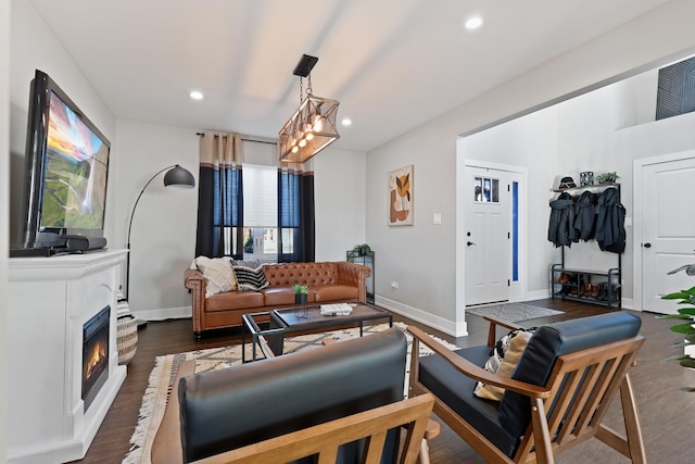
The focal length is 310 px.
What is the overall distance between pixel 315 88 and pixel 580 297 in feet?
17.5

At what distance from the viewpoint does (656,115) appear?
4.64 metres

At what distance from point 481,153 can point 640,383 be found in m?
3.47

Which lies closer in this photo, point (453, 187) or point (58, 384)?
point (58, 384)

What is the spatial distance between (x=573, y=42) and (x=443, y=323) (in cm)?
297

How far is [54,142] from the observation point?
1.69 metres

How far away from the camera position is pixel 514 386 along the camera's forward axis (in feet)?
3.74

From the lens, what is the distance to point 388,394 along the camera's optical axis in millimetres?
873

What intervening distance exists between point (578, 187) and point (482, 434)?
5373 millimetres

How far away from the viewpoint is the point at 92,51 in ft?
8.24

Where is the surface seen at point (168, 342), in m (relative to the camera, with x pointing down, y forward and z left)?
(1.19, 3.29, 1.92)

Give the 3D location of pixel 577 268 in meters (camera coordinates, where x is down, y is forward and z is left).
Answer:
(0.65, 5.36, -4.01)

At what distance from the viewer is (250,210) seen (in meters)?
4.69

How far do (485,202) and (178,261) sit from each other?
472 cm

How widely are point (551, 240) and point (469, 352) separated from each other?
15.1 ft

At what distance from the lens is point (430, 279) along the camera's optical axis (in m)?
4.00

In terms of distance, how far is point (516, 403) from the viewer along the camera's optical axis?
1203mm

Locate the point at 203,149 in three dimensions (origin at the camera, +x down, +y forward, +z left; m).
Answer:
(-1.16, 4.32, 2.03)

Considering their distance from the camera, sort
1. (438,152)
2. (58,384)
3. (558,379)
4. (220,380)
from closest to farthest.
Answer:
(220,380)
(558,379)
(58,384)
(438,152)

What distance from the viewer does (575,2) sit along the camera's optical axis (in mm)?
1964

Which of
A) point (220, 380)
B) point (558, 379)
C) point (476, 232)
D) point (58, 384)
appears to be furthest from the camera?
point (476, 232)

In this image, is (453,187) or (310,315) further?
(453,187)
